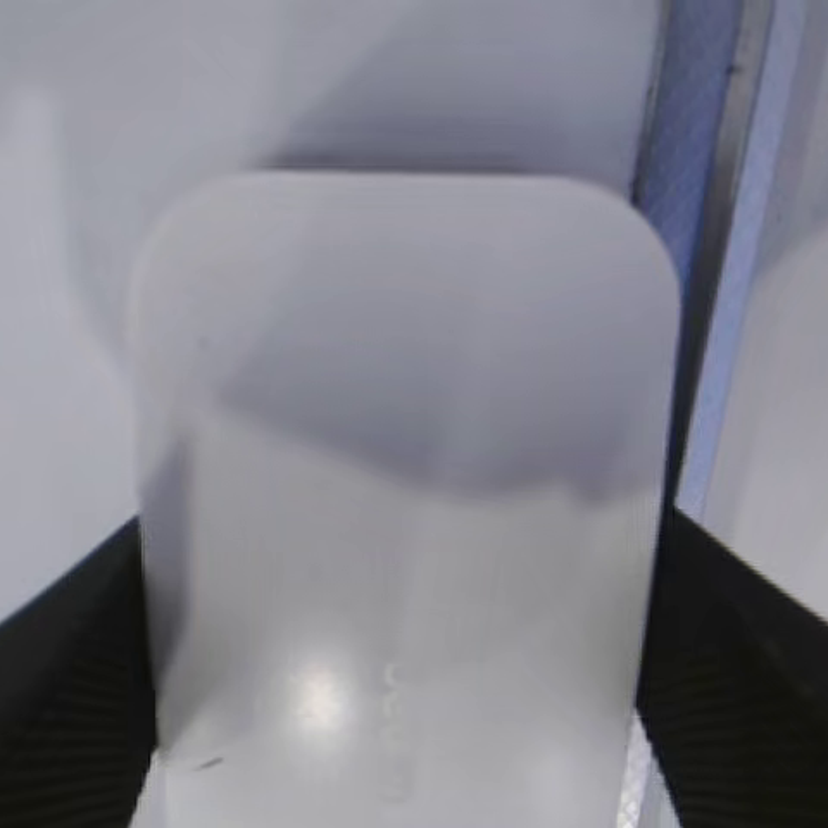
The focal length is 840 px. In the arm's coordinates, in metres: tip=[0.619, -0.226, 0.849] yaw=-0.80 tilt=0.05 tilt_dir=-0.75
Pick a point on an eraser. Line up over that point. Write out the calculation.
Eraser: pixel (404, 485)
Spot straight below the gripper: (399, 559)
Gap right in the picture ≈ -0.001 m
Gap up in the picture ≈ 0.023 m
Picture right, in the arm's axes = (cos(yaw), sin(yaw)) = (cos(-0.80), sin(-0.80)) = (0.697, -0.717)
Picture up, in the arm's axes = (-sin(yaw), cos(yaw)) = (0.717, 0.697)
Move = gap right × picture right + gap up × picture up = -0.001 × (0.697, -0.717) + 0.023 × (0.717, 0.697) = (0.016, 0.017) m
Target = tip + move = (0.619, -0.226) + (0.016, 0.017) = (0.635, -0.209) m
Length of the move = √(0.016² + 0.017²) = 0.023 m
Lined up to begin with (within 0.02 m)? 0.023 ≥ 0.02, so no
